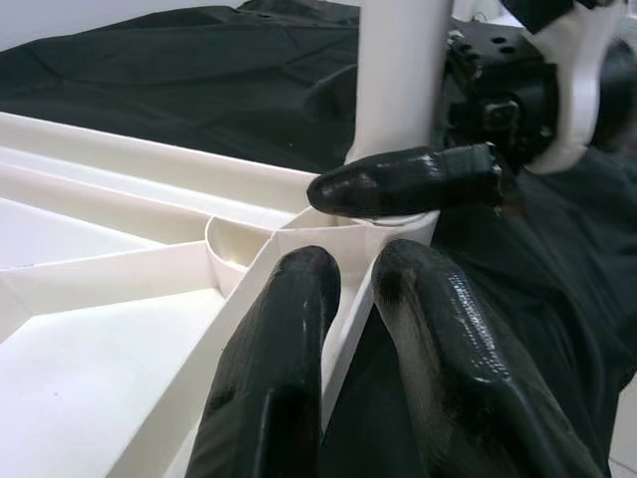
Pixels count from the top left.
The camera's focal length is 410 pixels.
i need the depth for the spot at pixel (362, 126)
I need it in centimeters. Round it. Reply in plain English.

The depth of the spot at pixel (362, 126) is 18 cm.

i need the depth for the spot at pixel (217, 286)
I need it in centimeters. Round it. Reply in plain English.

The depth of the spot at pixel (217, 286) is 20 cm.

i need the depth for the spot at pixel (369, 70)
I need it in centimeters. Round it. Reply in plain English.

The depth of the spot at pixel (369, 70) is 17 cm.

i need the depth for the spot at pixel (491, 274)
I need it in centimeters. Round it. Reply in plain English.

The depth of the spot at pixel (491, 274) is 24 cm.

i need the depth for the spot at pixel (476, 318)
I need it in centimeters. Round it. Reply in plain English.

The depth of the spot at pixel (476, 318) is 6 cm.

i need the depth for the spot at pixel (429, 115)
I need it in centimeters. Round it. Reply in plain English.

The depth of the spot at pixel (429, 115) is 17 cm.

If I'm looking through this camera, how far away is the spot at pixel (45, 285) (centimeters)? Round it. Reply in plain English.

In this image, the depth of the spot at pixel (45, 285) is roughly 19 cm.

